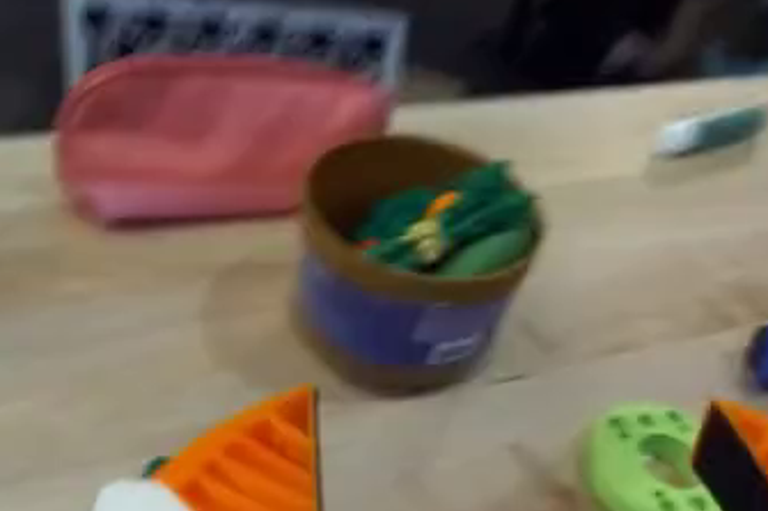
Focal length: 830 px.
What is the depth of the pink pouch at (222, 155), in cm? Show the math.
Real size: about 10.5 cm
Edges: (222, 56), (222, 216)
Size in the image = 216 - 56 = 160 px
Distance = focal length * real size / size in the image = 830 * 10.5 / 160 = 54.5 cm
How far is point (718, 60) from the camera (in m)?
2.288
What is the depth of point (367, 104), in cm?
58.5
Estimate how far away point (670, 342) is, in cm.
56.5
